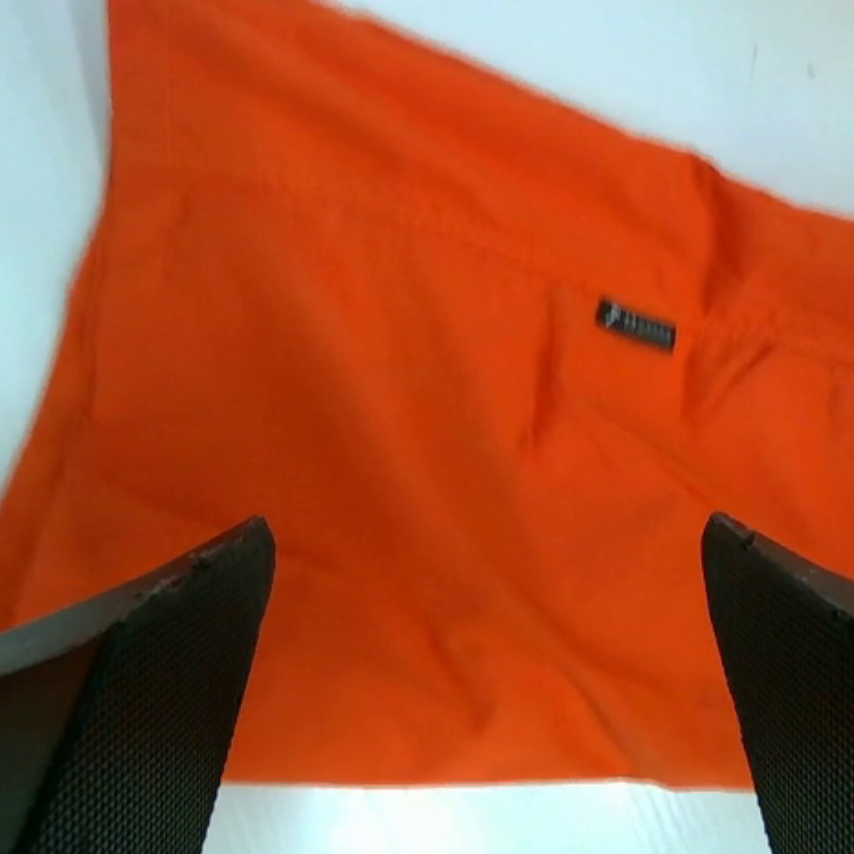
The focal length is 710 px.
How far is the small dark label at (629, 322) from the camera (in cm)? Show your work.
Physical size ~ 3.9 cm
Edge pixels: (596, 310), (676, 341)
Size in pixels = sqrt((676 - 596)**2 + (341 - 310)**2) = 86 px
Depth = focal length * physical size / size in pixels = 710 * 3.9 / 86 = 32.2 cm
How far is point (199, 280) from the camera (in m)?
0.27
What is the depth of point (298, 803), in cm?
25.6
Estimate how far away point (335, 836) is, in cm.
25.7
